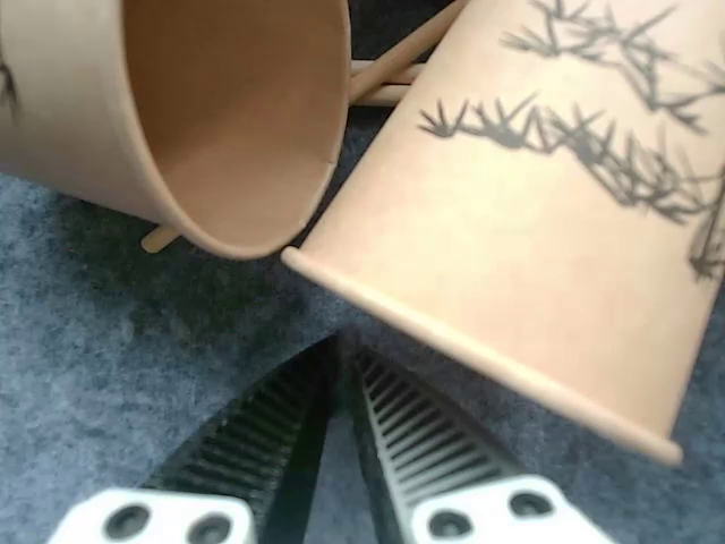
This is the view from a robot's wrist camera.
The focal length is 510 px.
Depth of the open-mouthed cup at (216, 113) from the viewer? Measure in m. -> 0.126m
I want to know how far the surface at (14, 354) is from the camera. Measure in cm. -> 14.6cm
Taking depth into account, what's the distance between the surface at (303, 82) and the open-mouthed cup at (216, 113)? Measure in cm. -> 2.3cm
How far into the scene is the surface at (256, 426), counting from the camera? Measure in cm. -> 9.8cm
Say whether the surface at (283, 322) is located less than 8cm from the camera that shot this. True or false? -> False
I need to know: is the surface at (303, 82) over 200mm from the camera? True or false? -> False
